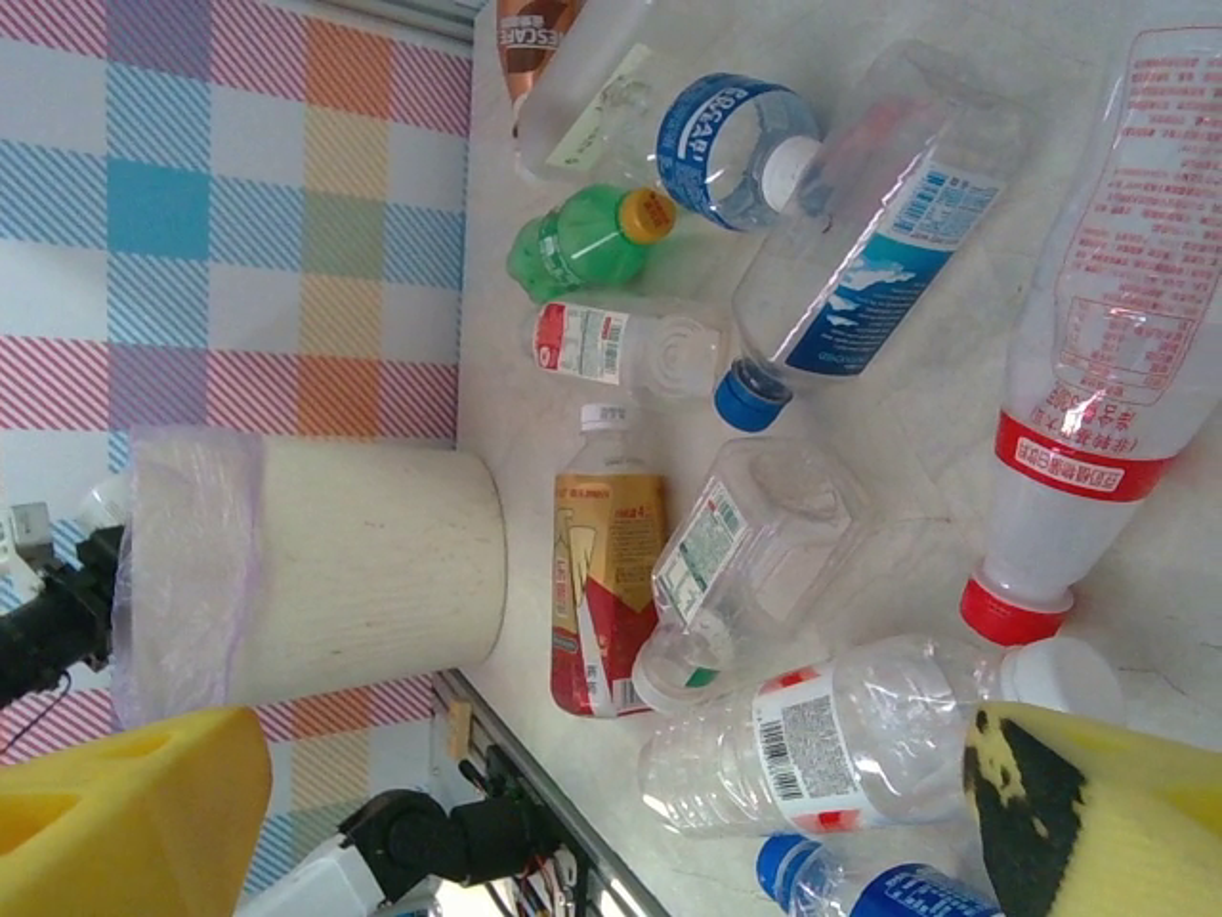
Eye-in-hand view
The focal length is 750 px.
Operator: how wide would u say the yellow cap at column 646, row 211 is
(in cm) Reply in plain English.
Robot: Somewhere near 3.2 centimeters.
Operator: Given the yellow cap at column 646, row 211 and the red label at column 1093, row 476, return the one farther from the camera. Reply in plain English.
Robot: Looks like the yellow cap.
Operator: What distance is the bottle at column 846, row 744 from the camera at, in cm? Reply in plain English.
Robot: 25.5 centimeters from the camera.
